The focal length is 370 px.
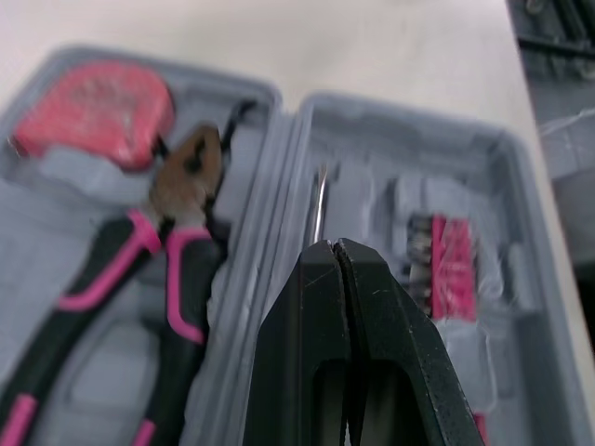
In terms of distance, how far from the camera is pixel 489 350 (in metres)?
0.143

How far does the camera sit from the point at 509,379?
14.0cm

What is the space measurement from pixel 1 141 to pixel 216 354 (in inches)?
5.21

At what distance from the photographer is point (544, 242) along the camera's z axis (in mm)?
159

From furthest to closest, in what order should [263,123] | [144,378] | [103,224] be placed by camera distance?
[263,123]
[103,224]
[144,378]

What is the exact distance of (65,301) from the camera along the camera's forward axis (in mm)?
124

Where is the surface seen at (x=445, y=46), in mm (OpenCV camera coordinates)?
(106, -128, 264)

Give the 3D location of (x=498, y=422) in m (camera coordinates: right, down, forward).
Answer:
(0.072, 0.072, 0.131)

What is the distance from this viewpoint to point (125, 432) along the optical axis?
0.372 ft

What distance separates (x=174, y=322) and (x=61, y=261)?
0.172 ft

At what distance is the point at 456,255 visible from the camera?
0.152 m

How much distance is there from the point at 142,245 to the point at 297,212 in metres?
0.062

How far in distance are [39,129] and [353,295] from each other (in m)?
0.162

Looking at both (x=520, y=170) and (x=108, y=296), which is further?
(x=520, y=170)

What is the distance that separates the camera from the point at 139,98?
0.173 metres

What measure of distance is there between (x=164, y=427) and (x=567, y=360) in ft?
0.464

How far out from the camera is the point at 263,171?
0.537 ft

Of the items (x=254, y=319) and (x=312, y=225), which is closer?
(x=254, y=319)

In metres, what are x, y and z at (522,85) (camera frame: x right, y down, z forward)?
(0.155, -0.096, 0.252)

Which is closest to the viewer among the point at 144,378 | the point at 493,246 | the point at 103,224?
the point at 144,378

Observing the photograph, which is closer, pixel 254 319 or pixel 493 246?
pixel 254 319

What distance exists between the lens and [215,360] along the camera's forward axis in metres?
0.122
